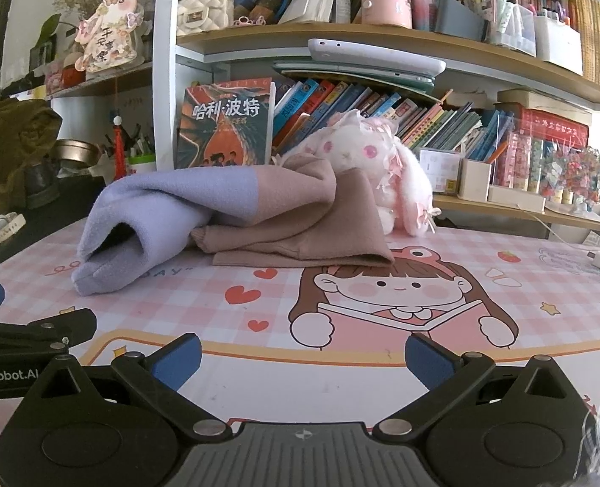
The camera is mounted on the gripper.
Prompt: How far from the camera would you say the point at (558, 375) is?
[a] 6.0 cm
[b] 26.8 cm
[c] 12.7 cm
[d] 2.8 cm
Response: a

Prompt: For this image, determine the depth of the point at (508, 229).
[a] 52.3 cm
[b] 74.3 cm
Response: a

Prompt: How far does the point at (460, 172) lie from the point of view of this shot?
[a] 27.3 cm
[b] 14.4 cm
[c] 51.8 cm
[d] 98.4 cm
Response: c

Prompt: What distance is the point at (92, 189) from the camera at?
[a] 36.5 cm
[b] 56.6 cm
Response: b

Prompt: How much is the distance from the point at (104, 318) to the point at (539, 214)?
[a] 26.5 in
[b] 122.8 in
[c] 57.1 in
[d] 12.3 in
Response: a

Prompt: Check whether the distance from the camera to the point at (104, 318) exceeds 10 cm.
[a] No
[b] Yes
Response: b

